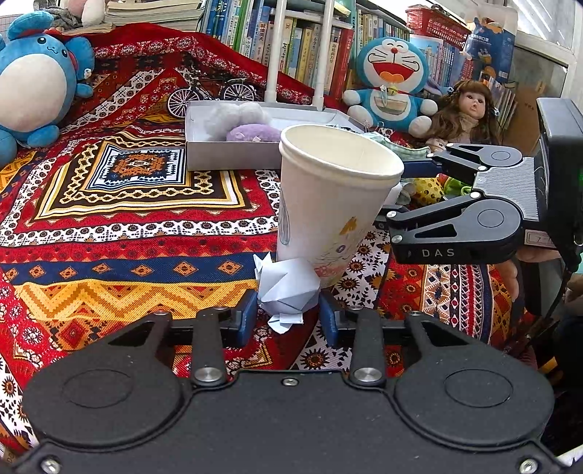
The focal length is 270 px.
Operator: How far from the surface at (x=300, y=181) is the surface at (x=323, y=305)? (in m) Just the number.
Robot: 0.06
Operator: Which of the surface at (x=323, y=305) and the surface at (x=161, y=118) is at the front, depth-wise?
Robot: surface at (x=323, y=305)
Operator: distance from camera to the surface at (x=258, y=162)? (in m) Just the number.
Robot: 0.30
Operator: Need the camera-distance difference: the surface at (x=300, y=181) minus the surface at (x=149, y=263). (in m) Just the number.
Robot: -0.03
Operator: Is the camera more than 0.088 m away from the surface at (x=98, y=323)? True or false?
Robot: True
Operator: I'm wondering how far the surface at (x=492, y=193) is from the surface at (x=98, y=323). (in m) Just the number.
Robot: 0.27
